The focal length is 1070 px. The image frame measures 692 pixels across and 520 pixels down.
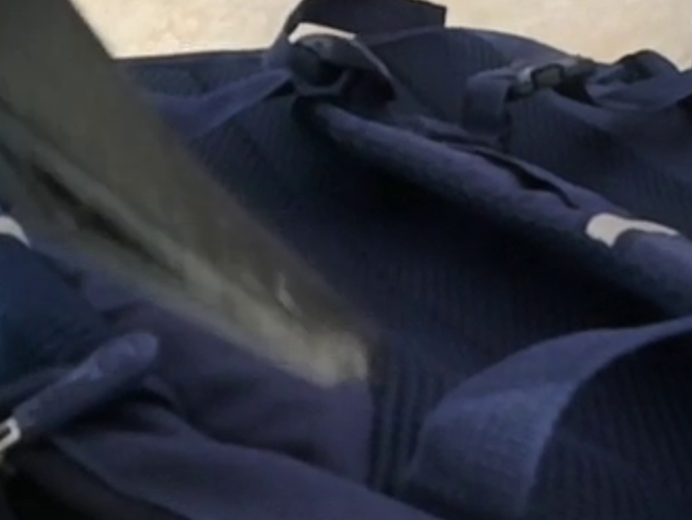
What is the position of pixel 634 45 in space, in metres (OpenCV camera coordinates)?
(0.147, -0.112, 0.534)

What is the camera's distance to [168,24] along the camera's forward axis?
0.653 m

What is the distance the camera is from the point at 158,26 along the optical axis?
65.6 cm

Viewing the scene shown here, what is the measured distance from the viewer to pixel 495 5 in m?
0.577

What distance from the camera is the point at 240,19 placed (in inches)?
24.96

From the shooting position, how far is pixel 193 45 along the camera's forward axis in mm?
636

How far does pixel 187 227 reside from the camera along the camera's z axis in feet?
0.397

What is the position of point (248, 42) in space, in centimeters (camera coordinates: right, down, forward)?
(-5.7, -12.6, 62.1)

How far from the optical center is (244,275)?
0.122 metres

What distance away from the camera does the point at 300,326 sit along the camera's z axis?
123 millimetres

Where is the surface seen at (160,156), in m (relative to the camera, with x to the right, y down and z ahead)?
(-0.021, -0.012, 0.122)

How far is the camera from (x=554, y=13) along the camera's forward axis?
0.561 meters
